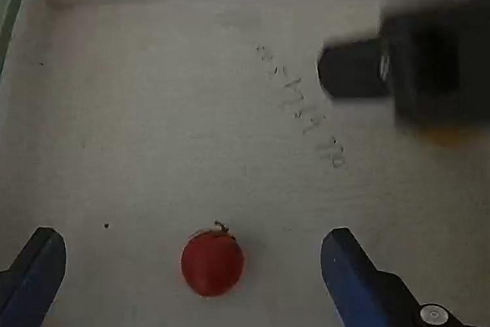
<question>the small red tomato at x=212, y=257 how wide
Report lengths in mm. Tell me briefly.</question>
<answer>19 millimetres</answer>
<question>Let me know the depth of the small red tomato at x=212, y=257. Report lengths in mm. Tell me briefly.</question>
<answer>The camera is 116 millimetres from the small red tomato at x=212, y=257.</answer>
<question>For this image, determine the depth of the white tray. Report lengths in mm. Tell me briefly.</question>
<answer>It's roughly 153 millimetres from the lens.</answer>
